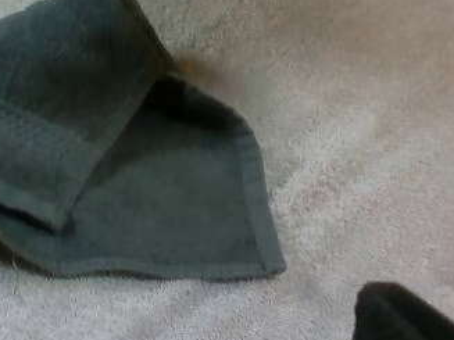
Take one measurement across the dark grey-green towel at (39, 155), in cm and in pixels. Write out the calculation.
Real span ~ 15.6 cm
Edges: (38, 265), (41, 1)
Span in the image = sqrt((41 - 38)**2 + (265 - 1)**2) = 264 px
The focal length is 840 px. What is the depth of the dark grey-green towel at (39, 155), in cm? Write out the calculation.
Distance = focal length * real span / span in the image = 840 * 15.6 / 264 = 49.6 cm
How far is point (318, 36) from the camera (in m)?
0.607
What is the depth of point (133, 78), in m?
0.509
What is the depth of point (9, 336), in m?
0.431
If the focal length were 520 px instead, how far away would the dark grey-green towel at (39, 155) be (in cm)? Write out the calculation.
Distance = focal length * real span / span in the image = 520 * 15.6 / 264 = 30.7 cm
